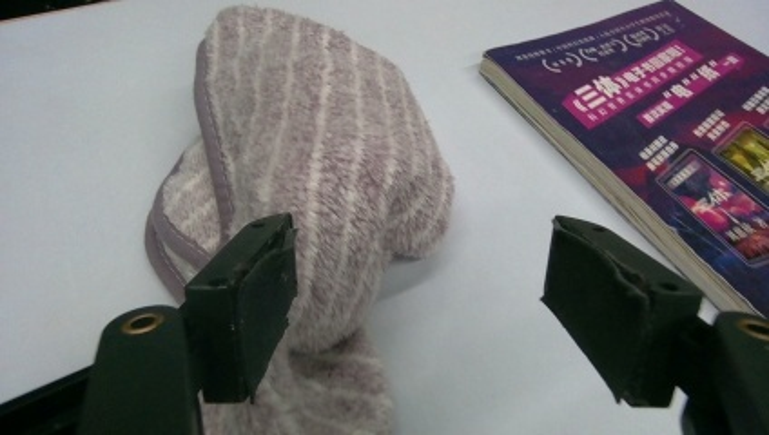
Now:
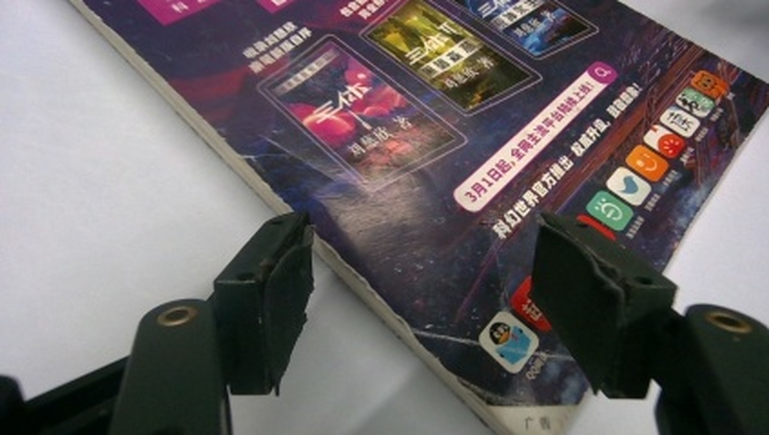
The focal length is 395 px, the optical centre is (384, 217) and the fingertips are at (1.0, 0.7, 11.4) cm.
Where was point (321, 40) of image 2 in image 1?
[686, 153]
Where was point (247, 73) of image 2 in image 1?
[647, 170]
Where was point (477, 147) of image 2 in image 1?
out of view
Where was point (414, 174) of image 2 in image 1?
out of view
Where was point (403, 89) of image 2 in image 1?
[755, 198]
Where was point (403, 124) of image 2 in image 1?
[761, 224]
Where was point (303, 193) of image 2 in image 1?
[709, 258]
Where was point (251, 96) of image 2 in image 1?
[654, 187]
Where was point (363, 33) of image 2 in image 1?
[715, 151]
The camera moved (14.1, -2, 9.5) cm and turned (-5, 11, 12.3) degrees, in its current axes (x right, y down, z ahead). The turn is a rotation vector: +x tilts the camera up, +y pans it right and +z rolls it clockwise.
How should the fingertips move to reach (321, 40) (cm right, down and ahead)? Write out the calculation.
In image 1: (686, 153)
Lens distortion: small
Without the rotation = (686, 153) rotated by (5, -11, -12.3) degrees = (564, 76)
Parallax in x = 564 - 321 = 243 px
Pixels from centre = 564 - 384 = 180 px
Depth = (focal length · move right - pixels from centre · move ahead) / parallax = (395 · 14.1 - 180 · 9.5) / 243 = (5569.5 - 1710) / 243 = 3859.5 / 243 = 15.9 cm
Right of the camera = (x - centre x) · depth / focal length = (321 - 384) · 15.9 / 395 = -2.5 cm
Down from the camera = (y - centre y) · depth / focal length = (40 - 217) · 15.9 / 395 = -7.1 cm
Offset = (right, down, depth) - fingertips = (-2.5, -7.1, 15.9) - (1.0, 0.7, 11.4) = (-3.5, -7.8, 4.5) cm
Between the fingers? no
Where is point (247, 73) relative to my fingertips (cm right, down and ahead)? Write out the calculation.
In image 1: (647, 170)
Lens distortion: small
Without the rotation = (647, 170) rotated by (5, -11, -12.3) degrees = (535, 98)
Parallax in x = 535 - 247 = 288 px
Pixels from centre = 535 - 384 = 151 px
Depth = (focal length · move right - pixels from centre · move ahead) / parallax = (395 · 14.1 - 151 · 9.5) / 288 = (5569.5 - 1434.5) / 288 = 4135 / 288 = 14.4 cm
Right of the camera = (x - centre x) · depth / focal length = (247 - 384) · 14.4 / 395 = -5.0 cm
Down from the camera = (y - centre y) · depth / focal length = (73 - 217) · 14.4 / 395 = -5.2 cm
Offset = (right, down, depth) - fingertips = (-5.0, -5.2, 14.4) - (1.0, 0.7, 11.4) = (-6.0, -5.9, 3.0) cm
Between the fingers? no
